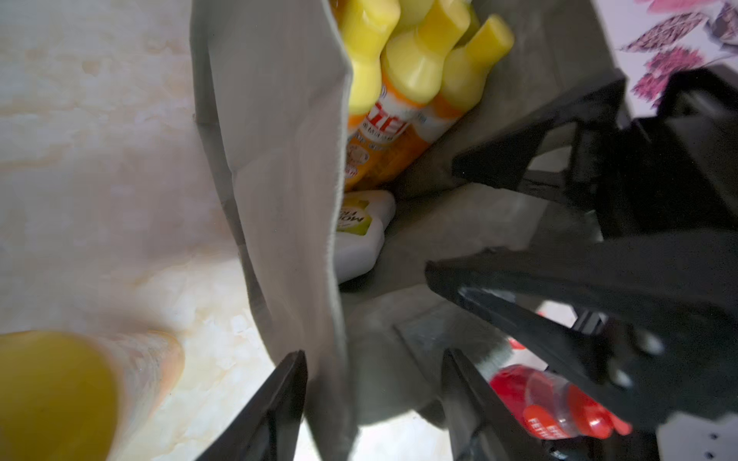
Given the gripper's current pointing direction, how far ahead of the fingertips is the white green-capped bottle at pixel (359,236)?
0.122 meters.
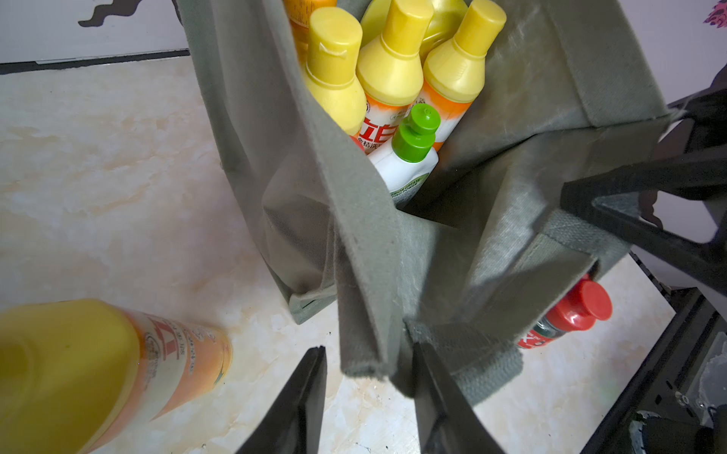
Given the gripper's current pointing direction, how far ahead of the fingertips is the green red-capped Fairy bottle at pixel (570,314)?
0.047 meters.
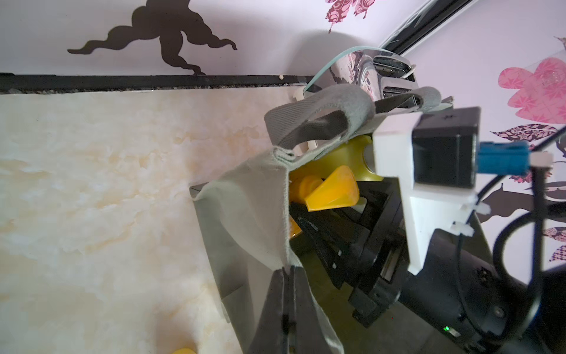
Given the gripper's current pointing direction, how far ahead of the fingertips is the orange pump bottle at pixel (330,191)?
0.078 meters.
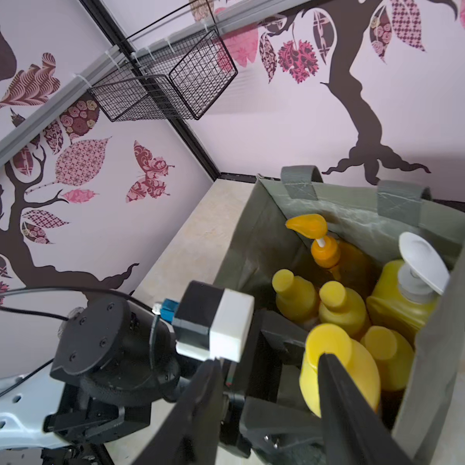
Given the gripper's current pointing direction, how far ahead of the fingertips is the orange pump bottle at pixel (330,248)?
0.226 meters.
